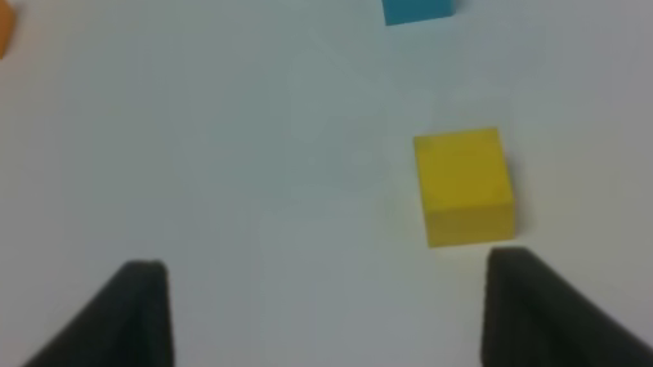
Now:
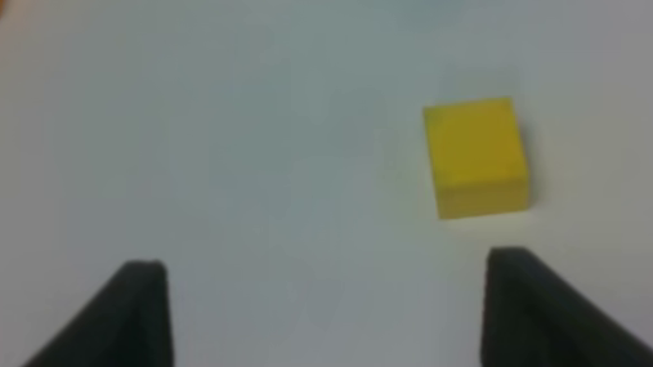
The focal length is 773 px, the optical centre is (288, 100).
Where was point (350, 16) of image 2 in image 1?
[345, 53]
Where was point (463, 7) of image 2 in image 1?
[453, 45]
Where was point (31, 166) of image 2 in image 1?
[32, 193]
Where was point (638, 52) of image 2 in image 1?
[620, 89]
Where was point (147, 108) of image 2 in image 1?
[147, 138]
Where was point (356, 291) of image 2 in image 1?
[347, 315]
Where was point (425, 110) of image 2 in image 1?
[415, 139]
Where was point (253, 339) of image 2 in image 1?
[245, 361]
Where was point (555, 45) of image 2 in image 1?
[541, 82]
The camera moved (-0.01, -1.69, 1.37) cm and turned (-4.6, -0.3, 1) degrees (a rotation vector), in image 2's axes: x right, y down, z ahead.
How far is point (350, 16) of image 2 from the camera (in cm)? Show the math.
Match in image 1: (345, 53)
Lens distortion: small
Corrected for the turn = (345, 53) rotated by (4.6, 0.3, -1) degrees = (348, -11)
Disparity in y = -11 − 16 = -27 px
Pixels from centre = -11 − 100 = -111 px
Depth = (focal length × move down − pixels from centre × move ahead) ÷ disparity = (773 × (-1.69) − (-111) × 1.37) ÷ (-27) = (-1306.37 − (-152.07)) ÷ (-27) = -1154.3 ÷ (-27) = 42.8 cm
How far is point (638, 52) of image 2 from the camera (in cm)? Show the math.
Match in image 1: (620, 89)
Lens distortion: small
Corrected for the turn = (620, 89) rotated by (4.6, 0.3, -1) degrees = (626, 21)
Disparity in y = 21 − 52 = -31 px
Pixels from centre = 21 − 100 = -79 px
Depth = (focal length × move down − pixels from centre × move ahead) ÷ disparity = (773 × (-1.69) − (-79) × 1.37) ÷ (-31) = (-1306.37 − (-108.23)) ÷ (-31) = -1198.14 ÷ (-31) = 38.6 cm
